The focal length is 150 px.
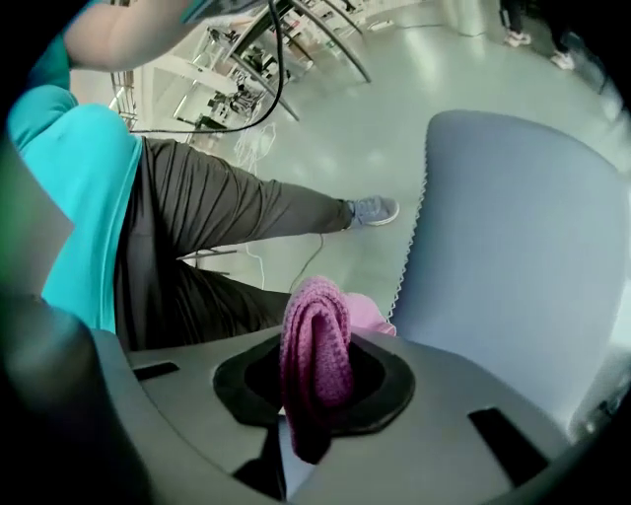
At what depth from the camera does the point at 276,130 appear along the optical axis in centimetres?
105.1

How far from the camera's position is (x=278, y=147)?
1.012 meters

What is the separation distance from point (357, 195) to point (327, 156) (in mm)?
317

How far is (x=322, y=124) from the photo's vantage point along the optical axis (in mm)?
753

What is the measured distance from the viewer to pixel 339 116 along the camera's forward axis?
0.680 m

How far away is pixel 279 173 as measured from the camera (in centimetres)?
98.2

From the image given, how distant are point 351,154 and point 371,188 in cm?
22.6

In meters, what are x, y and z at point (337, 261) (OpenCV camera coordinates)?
(0.091, 0.049, 0.668)

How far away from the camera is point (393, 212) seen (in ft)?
1.677

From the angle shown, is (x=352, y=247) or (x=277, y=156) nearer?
(x=352, y=247)

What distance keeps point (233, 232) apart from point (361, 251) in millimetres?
488

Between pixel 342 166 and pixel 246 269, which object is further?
pixel 246 269

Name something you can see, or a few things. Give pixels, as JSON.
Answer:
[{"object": "bunched pink cloth", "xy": [315, 345]}, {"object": "blue chair", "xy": [513, 246]}]

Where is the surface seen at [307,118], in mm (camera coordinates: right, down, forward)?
(-74, -925, 833)

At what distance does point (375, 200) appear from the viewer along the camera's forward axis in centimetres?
51.8

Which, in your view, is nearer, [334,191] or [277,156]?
[334,191]

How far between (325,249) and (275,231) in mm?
407

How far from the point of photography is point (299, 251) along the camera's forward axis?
81.3cm
